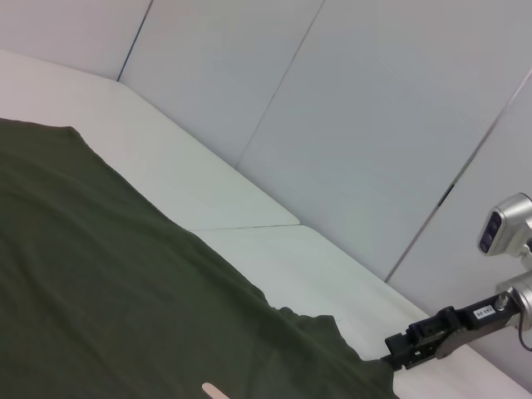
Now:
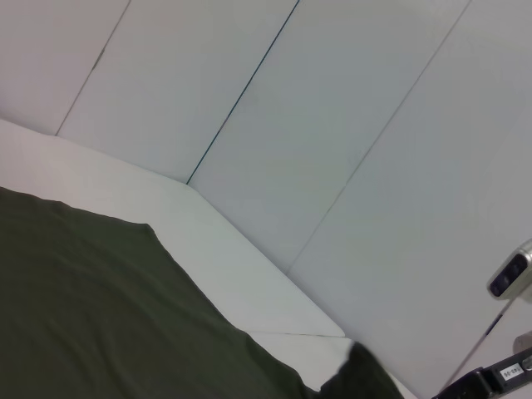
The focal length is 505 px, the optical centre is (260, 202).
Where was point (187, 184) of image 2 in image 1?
[117, 80]
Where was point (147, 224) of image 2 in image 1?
[71, 127]
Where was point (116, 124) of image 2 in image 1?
[21, 15]
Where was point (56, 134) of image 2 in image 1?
out of view
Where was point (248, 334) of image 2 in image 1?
[195, 233]
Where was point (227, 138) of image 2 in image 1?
[155, 23]
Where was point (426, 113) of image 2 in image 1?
out of view
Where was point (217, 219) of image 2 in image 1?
[155, 117]
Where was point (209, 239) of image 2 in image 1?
[147, 139]
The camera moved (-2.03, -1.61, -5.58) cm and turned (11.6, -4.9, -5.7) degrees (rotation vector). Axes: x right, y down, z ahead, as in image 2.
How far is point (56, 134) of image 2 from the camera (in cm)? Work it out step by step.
Match in image 1: out of view, so can't triangulate
Estimated depth: about 97.2 cm
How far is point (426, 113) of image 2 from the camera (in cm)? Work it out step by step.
Match in image 1: out of view, so can't triangulate
Estimated depth: about 94.7 cm
